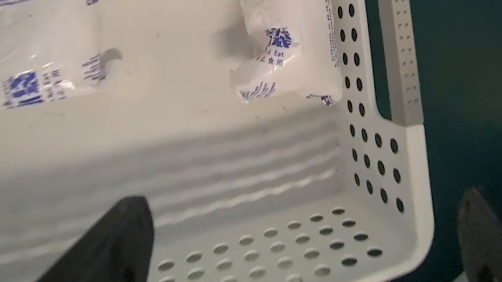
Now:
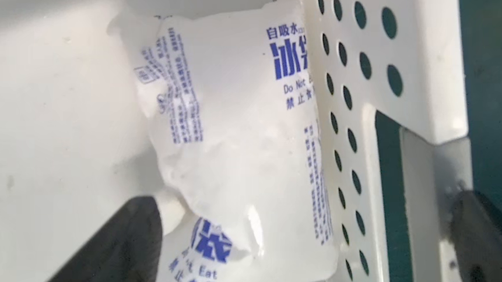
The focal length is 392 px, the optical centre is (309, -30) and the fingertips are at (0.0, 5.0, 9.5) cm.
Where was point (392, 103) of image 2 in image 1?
out of view
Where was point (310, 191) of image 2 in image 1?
[328, 33]
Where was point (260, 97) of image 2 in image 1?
out of view
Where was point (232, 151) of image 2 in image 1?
out of view
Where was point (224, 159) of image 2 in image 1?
out of view
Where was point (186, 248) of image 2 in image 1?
[266, 46]
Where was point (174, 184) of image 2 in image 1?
[257, 25]
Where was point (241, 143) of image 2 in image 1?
out of view
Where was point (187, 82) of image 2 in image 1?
out of view
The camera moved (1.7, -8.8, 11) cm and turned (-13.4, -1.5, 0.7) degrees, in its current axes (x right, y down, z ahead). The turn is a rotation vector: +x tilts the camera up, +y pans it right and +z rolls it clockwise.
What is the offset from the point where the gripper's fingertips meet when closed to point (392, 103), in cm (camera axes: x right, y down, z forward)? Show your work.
Match in image 1: out of view, so can't triangulate
Depth ≈ 10.0 cm
Right of the camera ≈ 2.1 cm
Down from the camera ≈ 3.2 cm
Offset = (right, down, depth) − fingertips = (2.1, 3.2, 10.0) − (0.0, 5.0, 9.5) = (2.1, -1.8, 0.5) cm
Is that point where the fingertips would close? maybe
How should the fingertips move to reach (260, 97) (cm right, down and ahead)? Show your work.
Match in image 1: out of view, so can't triangulate
Depth ≈ 12.4 cm
Right of the camera ≈ -1.5 cm
Down from the camera ≈ 3.7 cm
Offset = (right, down, depth) − fingertips = (-1.5, 3.7, 12.4) − (0.0, 5.0, 9.5) = (-1.5, -1.3, 2.9) cm
Is that point where the fingertips would close? no
